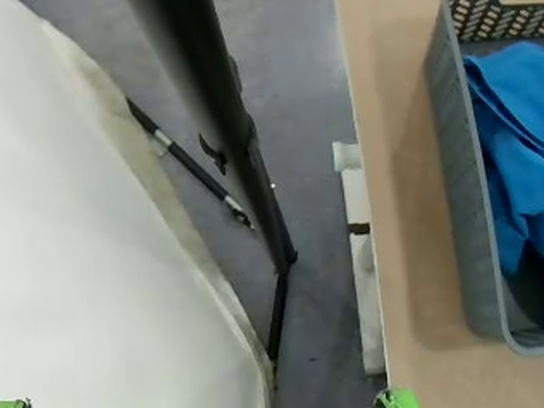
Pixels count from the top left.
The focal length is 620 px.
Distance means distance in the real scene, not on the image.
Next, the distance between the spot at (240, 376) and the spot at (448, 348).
Just about 65.0 centimetres.
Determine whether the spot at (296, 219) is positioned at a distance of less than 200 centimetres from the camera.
Yes.
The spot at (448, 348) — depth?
53.8 centimetres from the camera.
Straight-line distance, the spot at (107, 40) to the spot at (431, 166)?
Looks like 121.2 centimetres.
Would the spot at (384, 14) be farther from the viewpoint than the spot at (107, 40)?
No.
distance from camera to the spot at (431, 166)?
The spot at (431, 166) sits about 56.8 centimetres away.
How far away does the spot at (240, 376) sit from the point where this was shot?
It's 112.2 centimetres away.
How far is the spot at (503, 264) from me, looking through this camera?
I'd estimate 50.2 centimetres.
